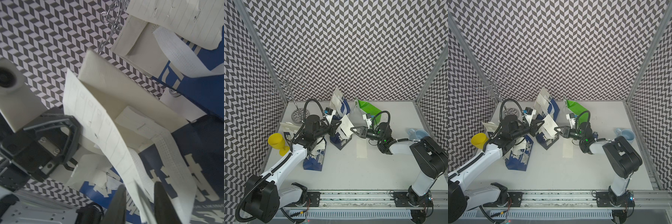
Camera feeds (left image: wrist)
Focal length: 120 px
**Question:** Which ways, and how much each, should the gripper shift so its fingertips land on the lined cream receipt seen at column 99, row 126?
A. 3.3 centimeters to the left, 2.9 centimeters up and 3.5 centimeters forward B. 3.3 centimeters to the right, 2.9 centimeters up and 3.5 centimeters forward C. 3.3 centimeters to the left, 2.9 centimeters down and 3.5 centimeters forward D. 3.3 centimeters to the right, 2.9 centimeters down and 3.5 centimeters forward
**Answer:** A. 3.3 centimeters to the left, 2.9 centimeters up and 3.5 centimeters forward

